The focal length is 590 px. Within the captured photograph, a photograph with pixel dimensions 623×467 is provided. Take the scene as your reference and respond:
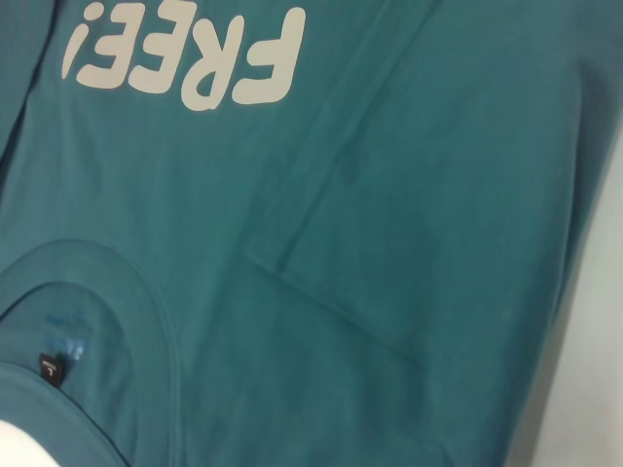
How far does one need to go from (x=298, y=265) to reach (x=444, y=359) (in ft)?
0.246

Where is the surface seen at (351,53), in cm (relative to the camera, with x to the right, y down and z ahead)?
(1.6, -8.2, 26.5)

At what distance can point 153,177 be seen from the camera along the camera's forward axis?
1.026ft

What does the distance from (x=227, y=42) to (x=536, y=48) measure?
6.23 inches

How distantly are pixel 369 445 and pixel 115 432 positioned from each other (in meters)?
0.130

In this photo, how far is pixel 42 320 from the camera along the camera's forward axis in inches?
12.92

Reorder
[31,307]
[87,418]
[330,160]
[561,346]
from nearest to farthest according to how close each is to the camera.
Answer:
[561,346], [330,160], [87,418], [31,307]

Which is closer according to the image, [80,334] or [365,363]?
[365,363]

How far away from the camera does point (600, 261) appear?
0.198 m

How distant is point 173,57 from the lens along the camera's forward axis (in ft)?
1.071

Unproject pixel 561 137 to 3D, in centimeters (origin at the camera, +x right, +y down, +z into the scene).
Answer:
(8.5, -3.5, 20.8)

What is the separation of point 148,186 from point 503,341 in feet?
0.653

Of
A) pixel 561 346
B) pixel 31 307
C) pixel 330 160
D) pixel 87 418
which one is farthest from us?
pixel 31 307

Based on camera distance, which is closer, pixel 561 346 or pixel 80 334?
pixel 561 346

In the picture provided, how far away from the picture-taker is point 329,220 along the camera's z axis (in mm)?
251

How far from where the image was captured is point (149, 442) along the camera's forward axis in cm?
26.9

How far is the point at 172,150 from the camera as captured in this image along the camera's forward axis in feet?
1.018

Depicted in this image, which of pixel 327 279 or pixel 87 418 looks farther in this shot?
pixel 87 418

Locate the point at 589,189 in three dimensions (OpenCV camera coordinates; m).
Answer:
(0.093, -0.016, 0.203)

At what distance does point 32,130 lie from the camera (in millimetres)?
373

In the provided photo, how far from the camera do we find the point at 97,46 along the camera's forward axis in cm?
36.1

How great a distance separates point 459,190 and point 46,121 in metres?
0.270

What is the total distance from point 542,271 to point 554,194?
0.090 ft
